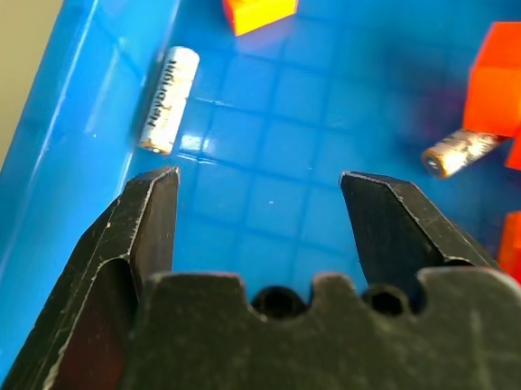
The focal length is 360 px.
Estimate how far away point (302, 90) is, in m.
0.16
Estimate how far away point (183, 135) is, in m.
0.16
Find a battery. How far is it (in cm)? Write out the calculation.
Pixel: (168, 97)
Edge pixels: (153, 152), (185, 48)
Span in the image = sqrt((185 - 153)**2 + (152 - 48)**2) = 109 px
Actual span ~ 4.8 cm
Depth = focal length * actual span / span in the image = 360 * 4.8 / 109 = 15.9 cm
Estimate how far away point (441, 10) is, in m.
0.17
